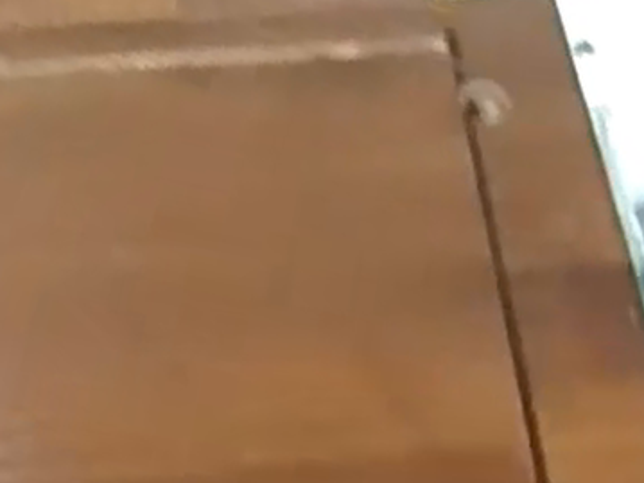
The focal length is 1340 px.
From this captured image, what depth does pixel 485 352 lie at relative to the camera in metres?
0.305

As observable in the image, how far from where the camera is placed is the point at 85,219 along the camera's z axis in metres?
0.329

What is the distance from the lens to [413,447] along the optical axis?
0.293m

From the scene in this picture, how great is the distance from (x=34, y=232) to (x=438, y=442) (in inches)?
4.30

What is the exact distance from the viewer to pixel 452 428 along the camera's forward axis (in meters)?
0.295

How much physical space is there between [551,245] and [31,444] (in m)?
0.132

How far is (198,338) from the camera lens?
12.23 inches

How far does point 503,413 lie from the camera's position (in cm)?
29.8

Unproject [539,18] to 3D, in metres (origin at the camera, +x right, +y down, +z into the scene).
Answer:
(0.063, -0.065, 0.385)

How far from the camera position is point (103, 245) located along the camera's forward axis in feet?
1.069

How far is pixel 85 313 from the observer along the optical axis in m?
0.314

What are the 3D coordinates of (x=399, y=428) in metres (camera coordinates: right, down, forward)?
(0.017, 0.041, 0.295)

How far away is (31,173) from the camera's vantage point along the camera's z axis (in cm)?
33.6

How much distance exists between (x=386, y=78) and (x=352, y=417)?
3.91 inches

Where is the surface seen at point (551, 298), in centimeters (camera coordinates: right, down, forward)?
(5.7, 1.4, 32.8)
